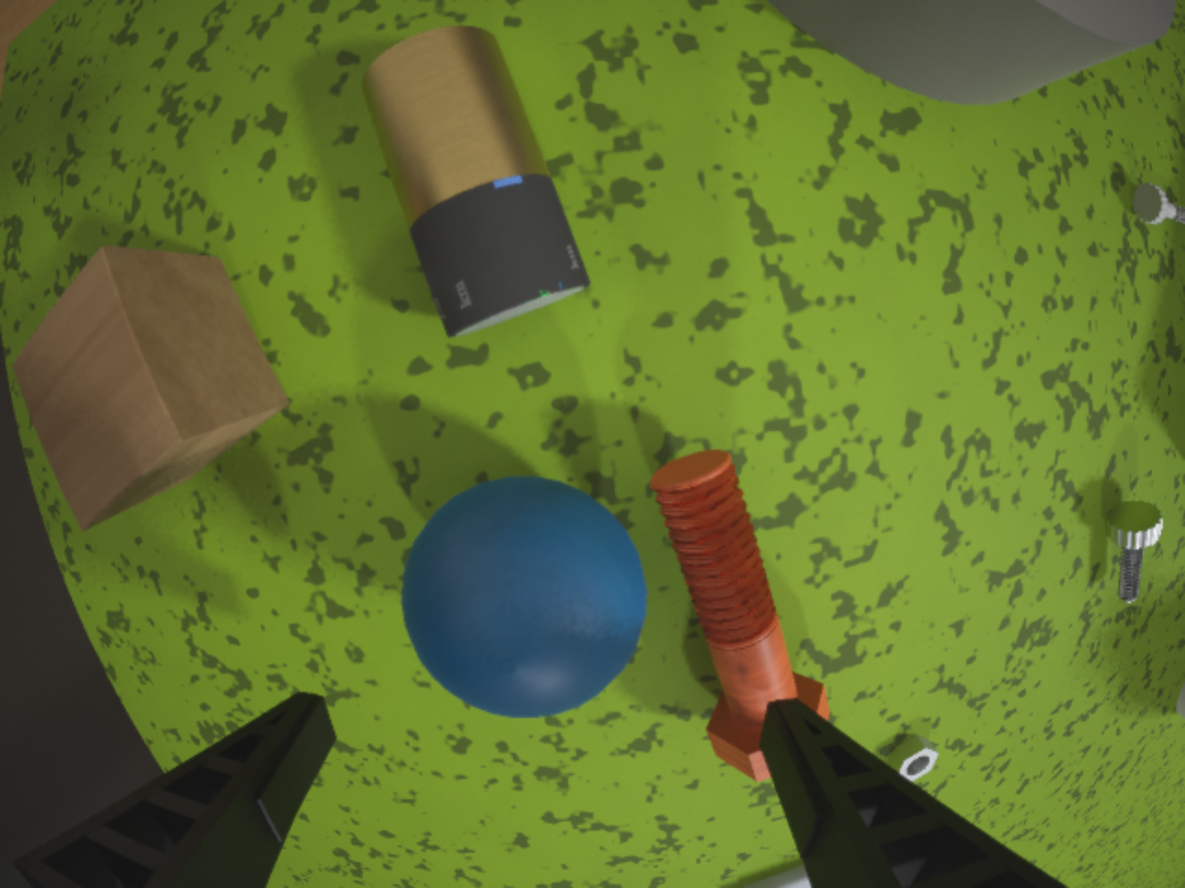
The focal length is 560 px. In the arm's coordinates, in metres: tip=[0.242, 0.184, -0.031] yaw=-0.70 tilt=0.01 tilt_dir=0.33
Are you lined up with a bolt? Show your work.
Bolt: pixel (730, 604)
Where the gripper would land: (547, 656)
Error right in the image: about 0.036 m
Error up in the image: about 0.024 m
Image right, in the arm's axes = (cos(yaw), sin(yaw)) = (cos(-0.70), sin(-0.70)) = (0.765, -0.644)
Image up, in the arm's axes = (-sin(yaw), cos(yaw)) = (0.644, 0.765)
Move = error right * image right + error up * image up = 0.036 * (0.765, -0.644) + 0.024 * (0.644, 0.765) = (0.043, -0.005) m
Target = tip + move = (0.242, 0.184) + (0.043, -0.005) = (0.285, 0.179) m
Distance to move = sqrt(0.043^2 + (-0.005)^2) = 0.043 m
Lined up (within 0.02 m)? 0.043 >= 0.02, so no
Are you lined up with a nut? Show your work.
Nut: pixel (911, 752)
Where the gripper would land: (547, 656)
Error right in the image: about 0.104 m
Error up in the image: about -0.042 m
Image right, in the arm's axes = (cos(yaw), sin(yaw)) = (cos(-0.70), sin(-0.70)) = (0.765, -0.644)
Image up, in the arm's axes = (-sin(yaw), cos(yaw)) = (0.644, 0.765)
Move = error right * image right + error up * image up = 0.104 * (0.765, -0.644) + (-0.042) * (0.644, 0.765) = (0.053, -0.099) m
Target = tip + move = (0.242, 0.184) + (0.053, -0.099) = (0.295, 0.085) m
Distance to move = sqrt(0.053^2 + (-0.099)^2) = 0.112 m
Lined up (within 0.02 m)? 0.112 >= 0.02, so no
